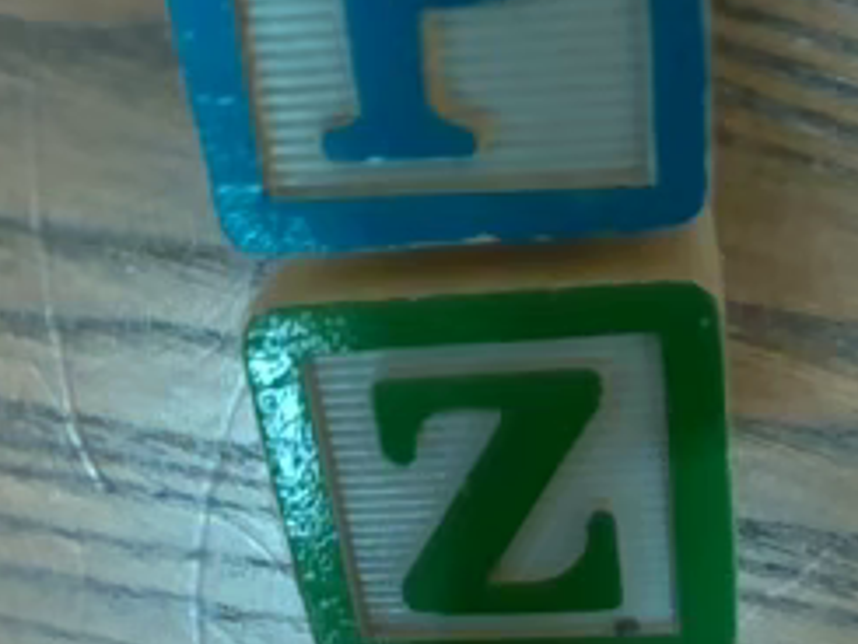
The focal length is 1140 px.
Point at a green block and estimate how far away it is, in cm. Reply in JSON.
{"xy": [488, 421], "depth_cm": 7.9}
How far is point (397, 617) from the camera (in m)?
0.088
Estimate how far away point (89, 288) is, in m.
0.106
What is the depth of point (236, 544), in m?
0.117
